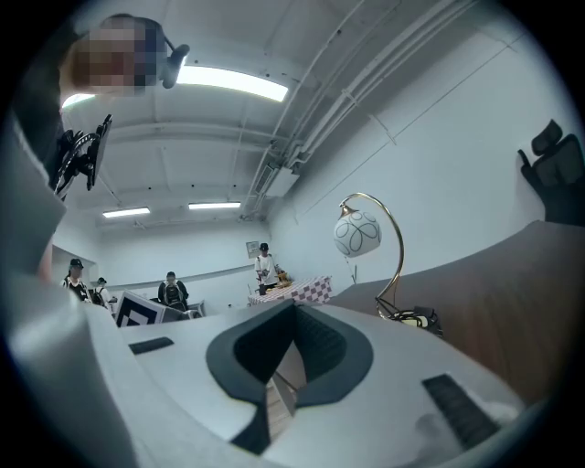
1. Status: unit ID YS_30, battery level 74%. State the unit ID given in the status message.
The unit ID is YS_30.
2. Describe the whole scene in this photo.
This is a wide fisheye view of a white-walled room with pipes and lit strip lights along the ceiling. A table lamp with a curved gold-coloured arm and a patterned white shade stands on the right, near a dark chair. Several people are in the background, and another person with a blurred face is close to the camera at the upper left.
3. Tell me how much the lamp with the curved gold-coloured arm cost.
I can't tell the lamp's price from the photo.
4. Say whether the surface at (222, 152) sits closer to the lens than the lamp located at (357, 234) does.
No.
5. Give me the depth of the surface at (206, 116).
1.52 m.
